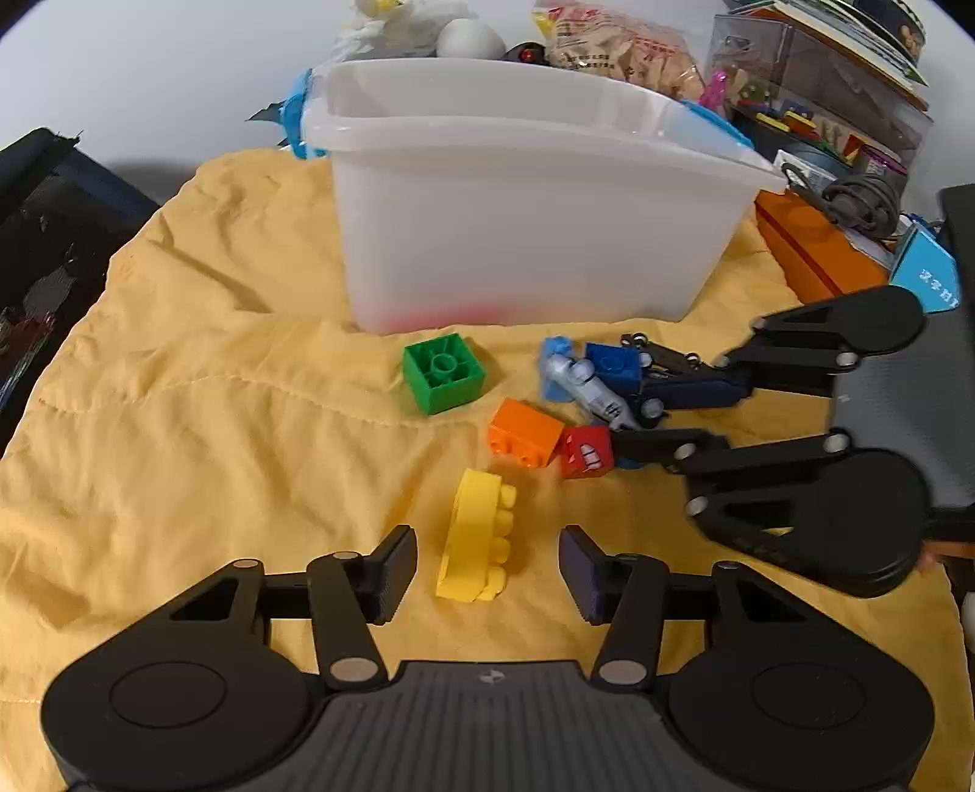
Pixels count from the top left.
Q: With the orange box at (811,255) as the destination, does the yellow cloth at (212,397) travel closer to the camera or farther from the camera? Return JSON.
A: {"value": "farther"}
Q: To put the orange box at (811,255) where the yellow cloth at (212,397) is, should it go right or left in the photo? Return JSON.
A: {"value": "left"}
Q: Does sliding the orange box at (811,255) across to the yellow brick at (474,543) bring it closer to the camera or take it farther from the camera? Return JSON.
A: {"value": "closer"}
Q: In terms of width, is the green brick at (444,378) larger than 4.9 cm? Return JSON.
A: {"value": false}
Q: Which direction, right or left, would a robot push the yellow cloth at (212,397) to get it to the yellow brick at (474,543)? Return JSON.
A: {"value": "right"}
